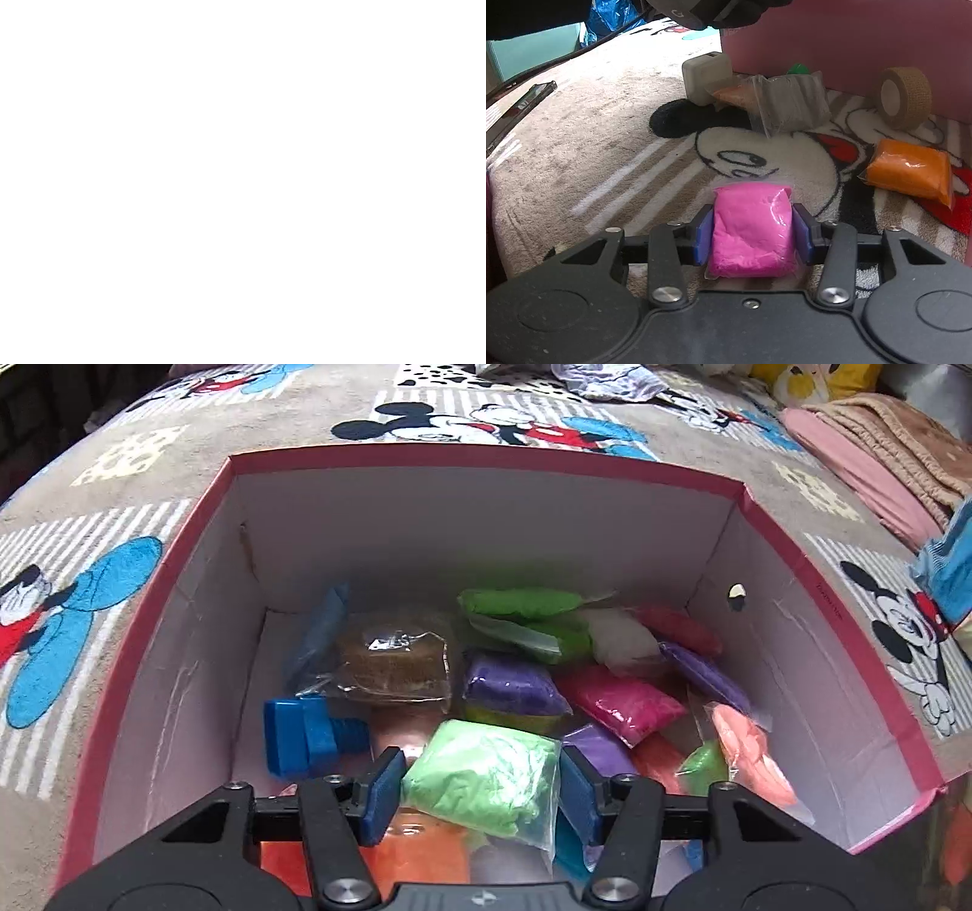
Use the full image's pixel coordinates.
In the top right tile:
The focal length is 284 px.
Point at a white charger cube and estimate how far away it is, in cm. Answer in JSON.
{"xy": [706, 78], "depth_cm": 24.8}
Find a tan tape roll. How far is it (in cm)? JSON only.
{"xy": [905, 98], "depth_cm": 17.6}
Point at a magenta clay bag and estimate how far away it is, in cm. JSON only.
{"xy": [752, 230], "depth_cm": 11.3}
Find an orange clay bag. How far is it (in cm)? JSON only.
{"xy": [911, 173], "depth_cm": 14.0}
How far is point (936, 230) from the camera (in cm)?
12.4
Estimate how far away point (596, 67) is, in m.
0.41
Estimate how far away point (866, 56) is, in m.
0.22
